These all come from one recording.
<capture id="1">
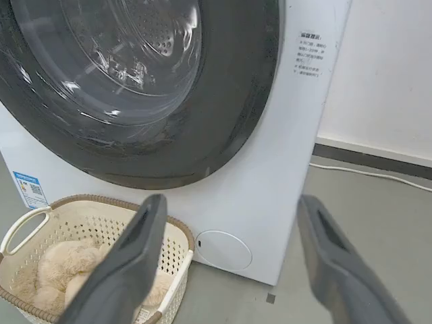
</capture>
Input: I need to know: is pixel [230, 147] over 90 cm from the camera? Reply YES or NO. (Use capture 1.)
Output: NO
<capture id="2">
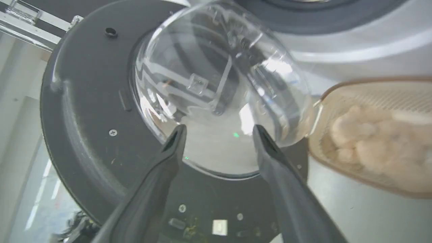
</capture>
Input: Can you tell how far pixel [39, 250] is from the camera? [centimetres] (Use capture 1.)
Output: 59.4 cm
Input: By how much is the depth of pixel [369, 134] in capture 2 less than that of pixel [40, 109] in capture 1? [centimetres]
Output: 17.0 cm
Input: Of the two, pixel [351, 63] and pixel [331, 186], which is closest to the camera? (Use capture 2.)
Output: pixel [351, 63]
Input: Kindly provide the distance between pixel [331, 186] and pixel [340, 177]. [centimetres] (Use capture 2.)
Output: 3.8 cm
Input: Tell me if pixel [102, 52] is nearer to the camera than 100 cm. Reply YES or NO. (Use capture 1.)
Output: YES
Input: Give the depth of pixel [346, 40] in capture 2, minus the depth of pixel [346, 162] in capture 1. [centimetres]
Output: -69.0 cm
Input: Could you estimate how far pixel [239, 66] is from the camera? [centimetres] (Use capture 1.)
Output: 37.8 cm
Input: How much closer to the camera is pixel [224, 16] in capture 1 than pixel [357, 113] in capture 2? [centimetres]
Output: 5.6 cm
